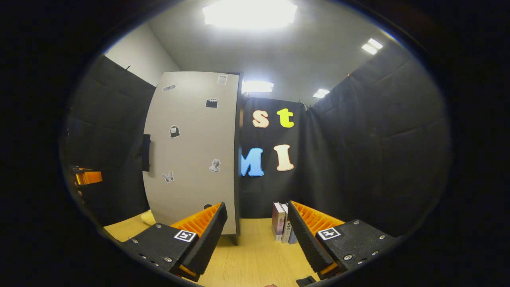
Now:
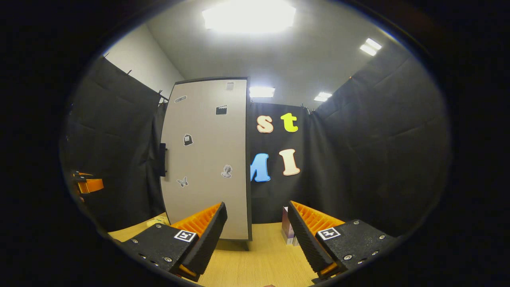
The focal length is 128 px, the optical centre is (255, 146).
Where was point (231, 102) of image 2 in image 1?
[222, 96]
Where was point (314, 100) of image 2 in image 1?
[312, 97]
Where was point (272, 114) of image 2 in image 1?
[268, 109]
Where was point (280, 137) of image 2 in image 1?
[275, 132]
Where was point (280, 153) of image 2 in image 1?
[275, 148]
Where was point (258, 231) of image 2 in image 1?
[247, 226]
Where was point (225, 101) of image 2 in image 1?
[216, 94]
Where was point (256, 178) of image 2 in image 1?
[250, 173]
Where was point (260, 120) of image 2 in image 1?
[256, 114]
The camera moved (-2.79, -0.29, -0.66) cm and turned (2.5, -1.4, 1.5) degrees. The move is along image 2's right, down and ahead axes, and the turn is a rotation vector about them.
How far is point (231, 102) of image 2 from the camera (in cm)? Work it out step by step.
Match in image 1: (222, 96)
Lens distortion: too large to triangulate
Estimated depth: about 43.5 cm
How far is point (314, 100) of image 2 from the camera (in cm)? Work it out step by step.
Match in image 1: (312, 97)
Lens distortion: too large to triangulate
Estimated depth: about 304.5 cm
